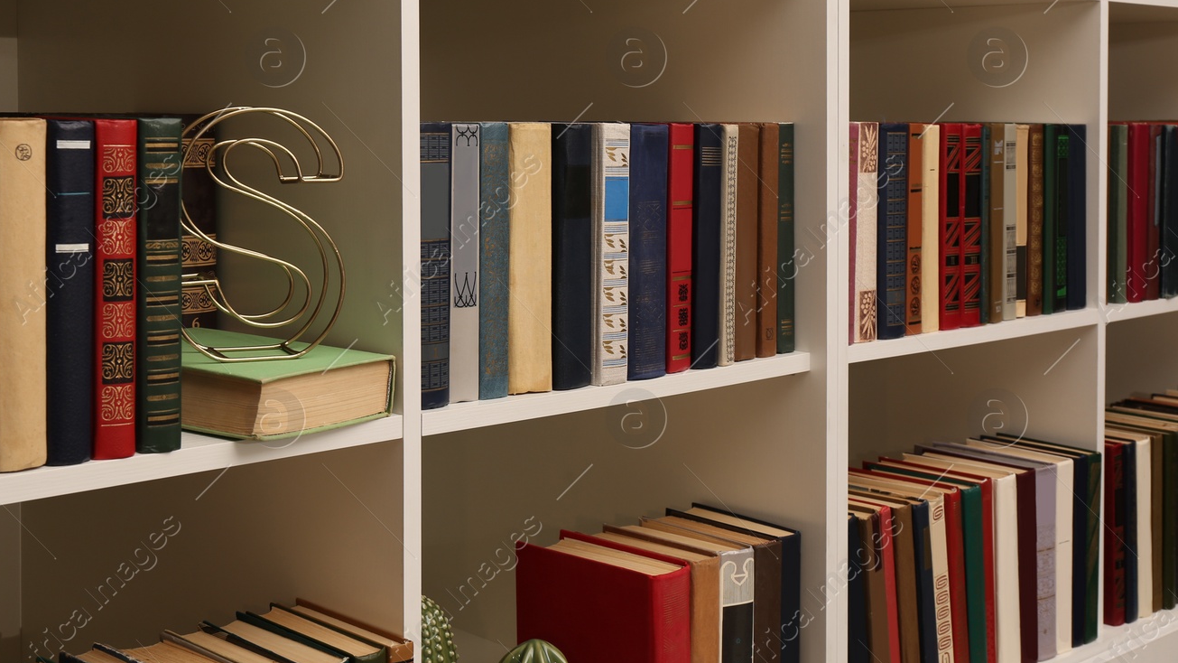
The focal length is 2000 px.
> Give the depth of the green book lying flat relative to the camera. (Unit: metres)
1.27 m
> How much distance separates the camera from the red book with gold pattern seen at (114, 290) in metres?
1.23 m
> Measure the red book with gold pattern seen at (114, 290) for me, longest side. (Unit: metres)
0.21 m
